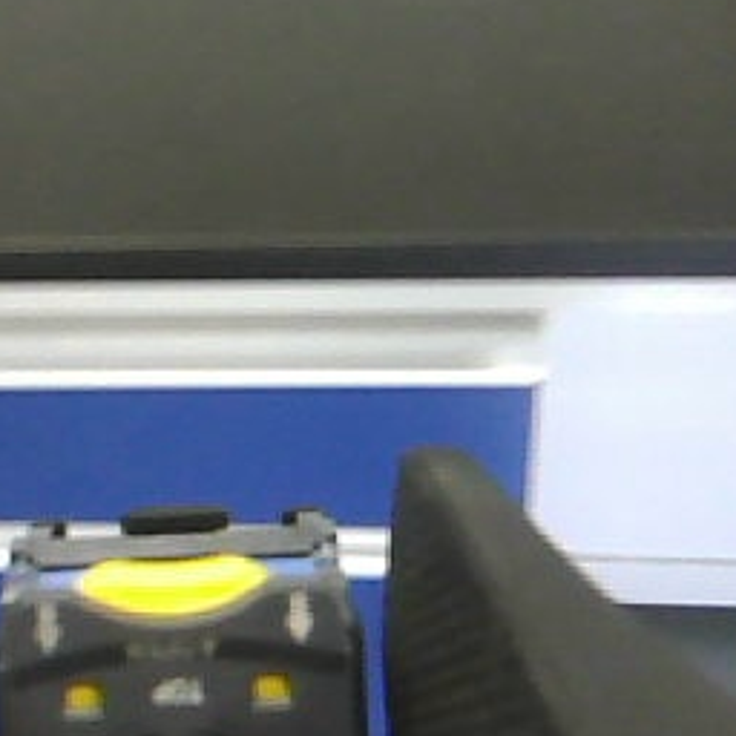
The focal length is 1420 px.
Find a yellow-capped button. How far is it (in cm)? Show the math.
Position in the image: (194, 587)
Edges: (79, 590), (260, 584)
Size in pixels = sqrt((260 - 79)**2 + (590 - 584)**2) = 181 px
Real size ~ 1.6 cm
Distance from the camera = focal length * real size / size in pixels = 1420 * 1.6 / 181 = 12.6 cm
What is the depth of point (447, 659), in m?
0.102
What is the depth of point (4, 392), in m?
0.692
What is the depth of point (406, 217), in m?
0.605
